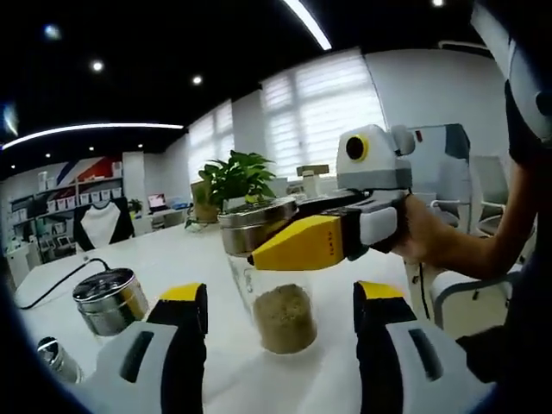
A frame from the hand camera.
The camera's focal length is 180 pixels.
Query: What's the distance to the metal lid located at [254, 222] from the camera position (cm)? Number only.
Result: 9.9
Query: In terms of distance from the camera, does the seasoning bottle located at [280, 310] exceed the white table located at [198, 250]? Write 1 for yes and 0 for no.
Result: 0
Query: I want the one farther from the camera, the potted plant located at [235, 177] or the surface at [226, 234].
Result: potted plant located at [235, 177]
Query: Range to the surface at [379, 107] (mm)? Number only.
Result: 1750
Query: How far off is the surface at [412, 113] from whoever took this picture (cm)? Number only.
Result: 150.2
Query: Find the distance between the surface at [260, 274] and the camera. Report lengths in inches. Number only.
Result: 4.0
